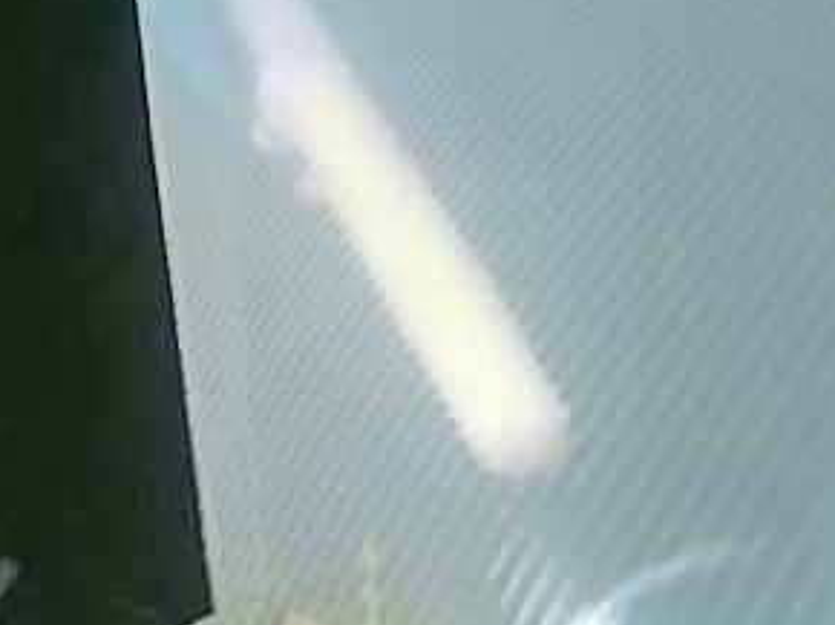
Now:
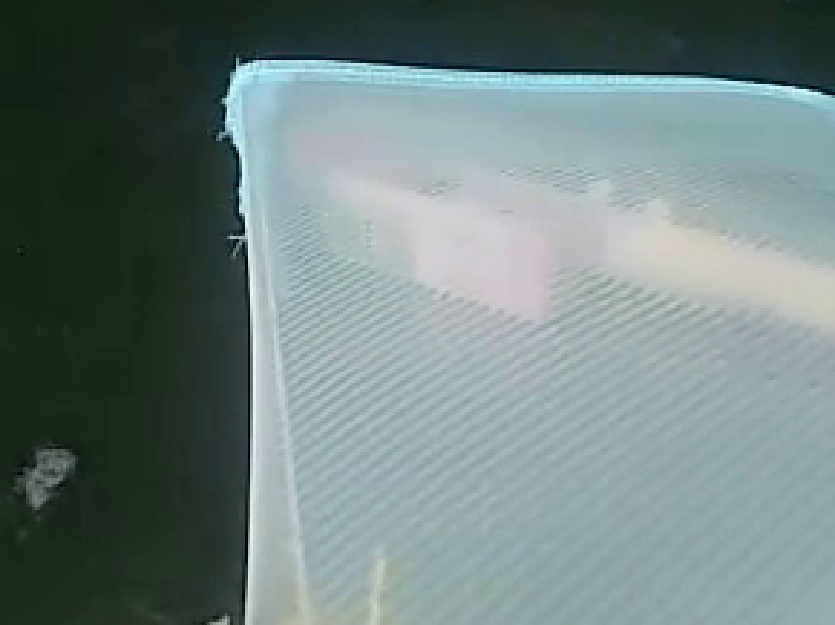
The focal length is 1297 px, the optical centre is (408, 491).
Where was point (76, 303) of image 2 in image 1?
[13, 390]
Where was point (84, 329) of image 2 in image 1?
[24, 419]
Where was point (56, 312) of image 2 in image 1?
out of view
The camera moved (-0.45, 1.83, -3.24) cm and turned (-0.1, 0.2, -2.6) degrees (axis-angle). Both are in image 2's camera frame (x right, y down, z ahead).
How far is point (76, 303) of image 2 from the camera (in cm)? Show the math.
In image 1: (13, 390)
Lens distortion: small
Corrected for the turn = (13, 390) rotated by (0.1, -0.2, 2.6) degrees = (13, 370)
Disparity in y = 370 - 303 = 67 px
Pixels from centre = 370 - 491 = -121 px
Depth = (focal length * move down - pixels from centre * move ahead) / disparity = (1297 * 1.83 - (-121) * (-3.24)) / 67 = (2373.51 - 392.04) / 67 = 1981.47 / 67 = 29.6 cm
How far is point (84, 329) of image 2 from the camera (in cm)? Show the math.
In image 1: (24, 419)
Lens distortion: small
Corrected for the turn = (24, 419) rotated by (0.1, -0.2, 2.6) degrees = (23, 399)
Disparity in y = 399 - 329 = 70 px
Pixels from centre = 399 - 491 = -92 px
Depth = (focal length * move down - pixels from centre * move ahead) / disparity = (1297 * 1.83 - (-92) * (-3.24)) / 70 = (2373.51 - 298.08) / 70 = 2075.43 / 70 = 29.6 cm
